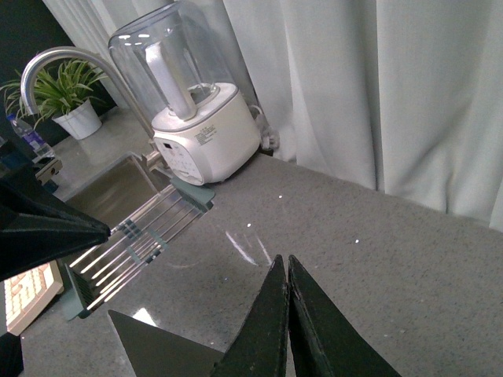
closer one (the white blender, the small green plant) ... the white blender
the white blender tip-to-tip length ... 35 cm
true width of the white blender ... 21 cm
